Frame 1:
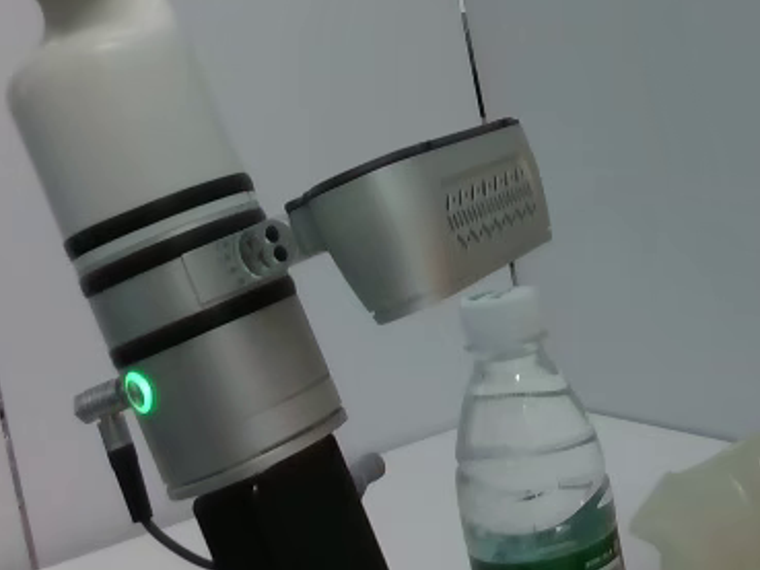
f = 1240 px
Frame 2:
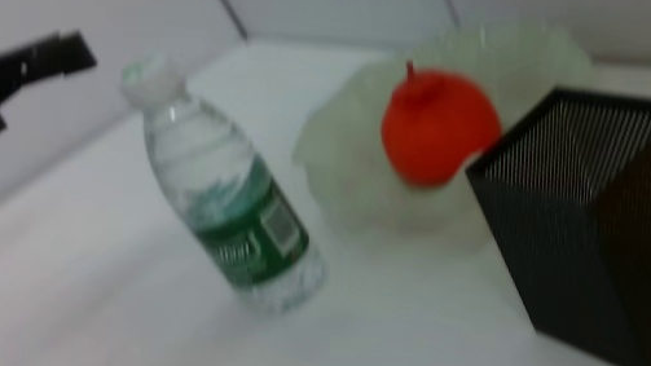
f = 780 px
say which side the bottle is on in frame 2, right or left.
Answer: left
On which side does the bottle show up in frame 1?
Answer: right
